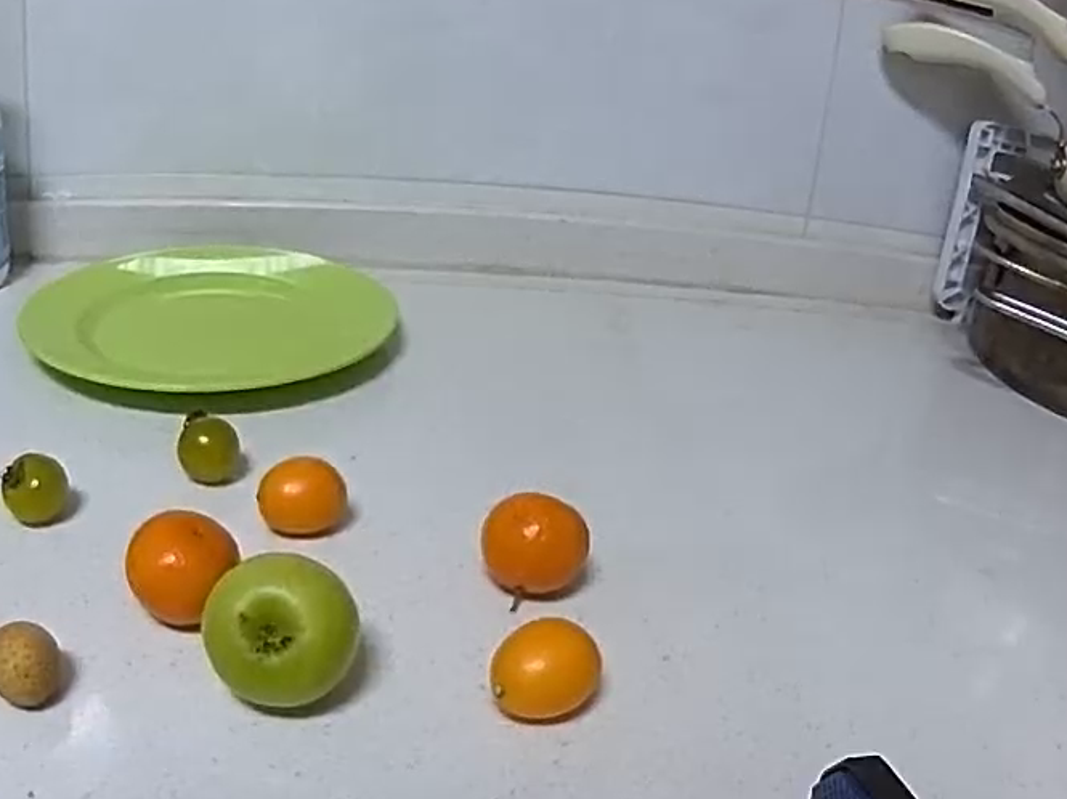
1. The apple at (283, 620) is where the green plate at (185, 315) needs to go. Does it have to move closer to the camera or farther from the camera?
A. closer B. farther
A. closer
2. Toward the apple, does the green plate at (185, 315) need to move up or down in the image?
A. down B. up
A. down
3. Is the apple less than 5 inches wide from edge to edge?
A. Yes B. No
A. Yes
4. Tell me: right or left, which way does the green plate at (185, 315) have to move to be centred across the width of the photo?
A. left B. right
B. right
